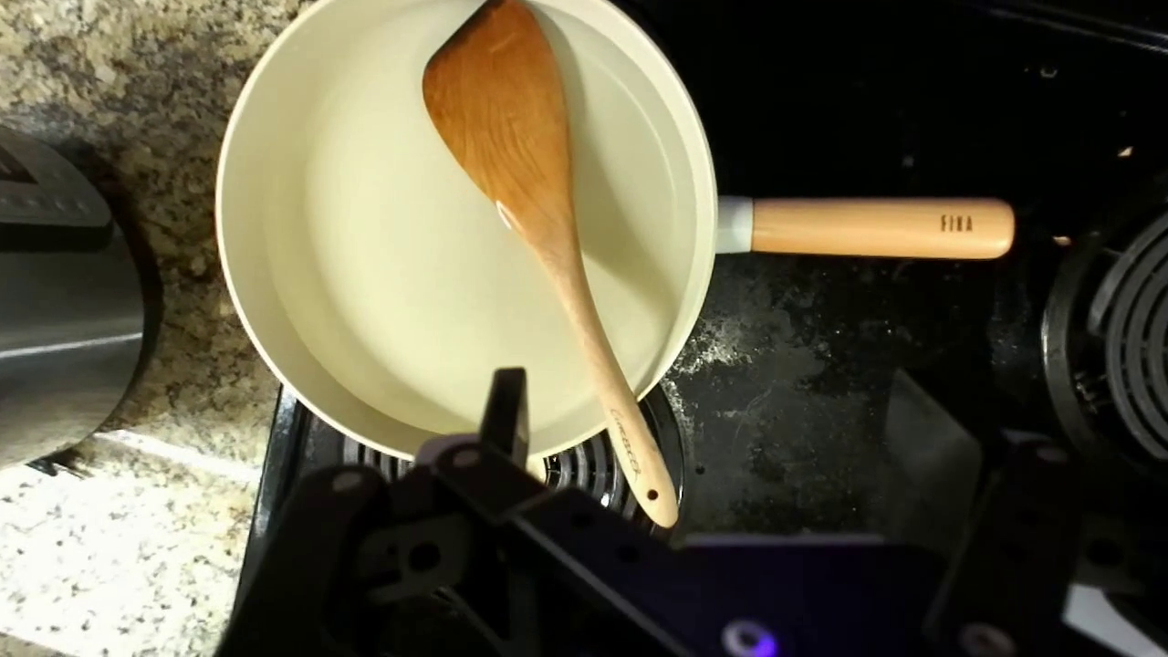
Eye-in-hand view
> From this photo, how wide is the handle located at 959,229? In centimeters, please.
3.1 centimetres wide.
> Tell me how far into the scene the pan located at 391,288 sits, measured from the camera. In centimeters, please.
About 43.8 centimetres from the camera.
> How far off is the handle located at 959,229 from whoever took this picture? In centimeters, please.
It's roughly 36.2 centimetres from the lens.
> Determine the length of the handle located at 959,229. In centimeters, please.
15.6 centimetres or so.
